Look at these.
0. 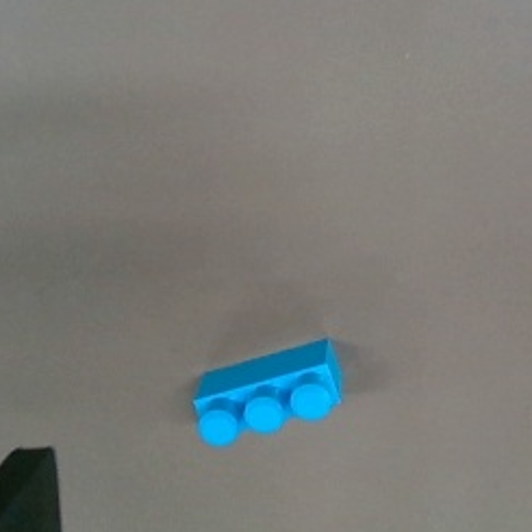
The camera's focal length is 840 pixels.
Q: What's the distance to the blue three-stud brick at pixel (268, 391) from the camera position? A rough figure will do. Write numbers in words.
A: five hundred fifty-seven millimetres
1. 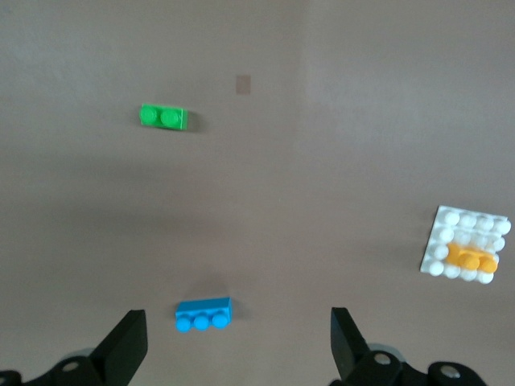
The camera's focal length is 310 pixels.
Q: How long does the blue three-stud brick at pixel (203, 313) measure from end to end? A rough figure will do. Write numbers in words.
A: ninety-seven millimetres
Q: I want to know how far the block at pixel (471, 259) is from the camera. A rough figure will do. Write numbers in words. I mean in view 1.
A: five hundred thirty-one millimetres
